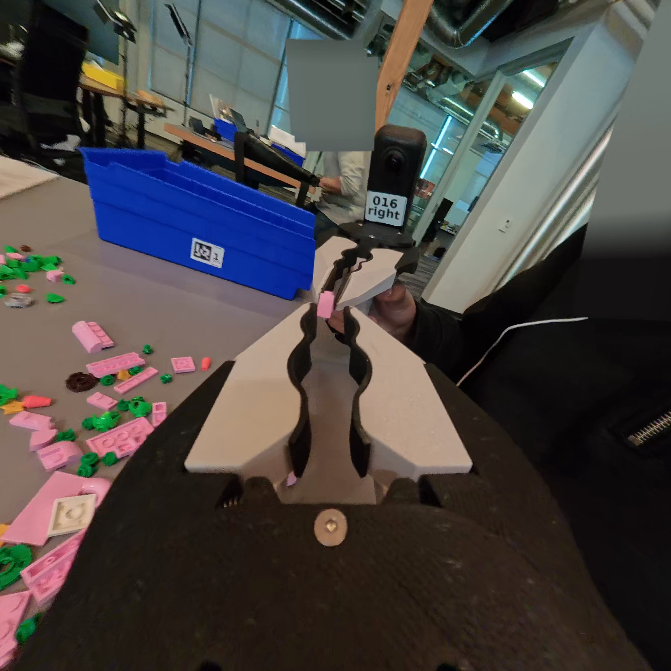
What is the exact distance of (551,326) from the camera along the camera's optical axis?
0.898ft

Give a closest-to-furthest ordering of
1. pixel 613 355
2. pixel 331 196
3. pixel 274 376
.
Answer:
1. pixel 274 376
2. pixel 613 355
3. pixel 331 196

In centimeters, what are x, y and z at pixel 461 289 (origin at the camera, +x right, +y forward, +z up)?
(140.0, 312.7, 50.7)

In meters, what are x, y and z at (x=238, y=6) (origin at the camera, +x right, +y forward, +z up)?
(-1.683, 4.869, 5.691)

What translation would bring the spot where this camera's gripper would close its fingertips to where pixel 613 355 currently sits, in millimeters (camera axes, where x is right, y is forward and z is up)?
(215, 65, -30)

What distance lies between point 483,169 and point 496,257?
2314 millimetres

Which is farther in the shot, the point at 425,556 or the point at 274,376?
the point at 274,376

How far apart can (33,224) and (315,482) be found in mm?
446

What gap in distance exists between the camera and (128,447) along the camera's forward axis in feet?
0.567

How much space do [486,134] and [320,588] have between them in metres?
5.539

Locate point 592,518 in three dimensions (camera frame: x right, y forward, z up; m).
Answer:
(0.168, 0.184, -0.120)

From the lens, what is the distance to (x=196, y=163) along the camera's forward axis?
1.610 metres

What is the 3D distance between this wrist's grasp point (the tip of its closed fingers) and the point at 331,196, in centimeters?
187.7

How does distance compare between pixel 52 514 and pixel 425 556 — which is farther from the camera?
pixel 52 514

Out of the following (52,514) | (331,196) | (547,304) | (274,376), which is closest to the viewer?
(274,376)

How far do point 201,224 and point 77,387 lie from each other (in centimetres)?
24.4

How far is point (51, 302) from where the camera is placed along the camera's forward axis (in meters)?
0.252

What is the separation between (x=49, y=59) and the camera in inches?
54.46

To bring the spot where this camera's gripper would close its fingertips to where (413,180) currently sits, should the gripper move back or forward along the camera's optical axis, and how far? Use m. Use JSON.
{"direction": "forward", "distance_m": 0.096}

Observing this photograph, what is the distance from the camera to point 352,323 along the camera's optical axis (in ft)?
0.404

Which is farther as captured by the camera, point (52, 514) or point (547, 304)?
point (547, 304)

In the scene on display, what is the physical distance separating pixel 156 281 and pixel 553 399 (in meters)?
0.433

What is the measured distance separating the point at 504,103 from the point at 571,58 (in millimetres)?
1601

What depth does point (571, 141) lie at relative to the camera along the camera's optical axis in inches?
95.16

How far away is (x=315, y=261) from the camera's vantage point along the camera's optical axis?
0.203 metres

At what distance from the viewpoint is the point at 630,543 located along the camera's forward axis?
0.168m

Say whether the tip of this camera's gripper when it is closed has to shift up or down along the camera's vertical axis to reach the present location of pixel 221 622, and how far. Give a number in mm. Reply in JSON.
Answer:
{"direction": "down", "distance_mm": 55}
